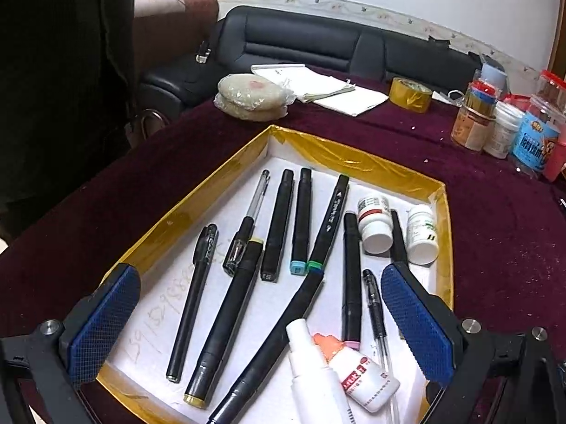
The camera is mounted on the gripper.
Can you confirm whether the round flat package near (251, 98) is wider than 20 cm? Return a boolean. False
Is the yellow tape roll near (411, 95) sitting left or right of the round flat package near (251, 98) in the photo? right
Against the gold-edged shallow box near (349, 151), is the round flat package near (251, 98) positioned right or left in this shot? left
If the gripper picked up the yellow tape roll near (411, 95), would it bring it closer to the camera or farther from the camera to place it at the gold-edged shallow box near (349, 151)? closer
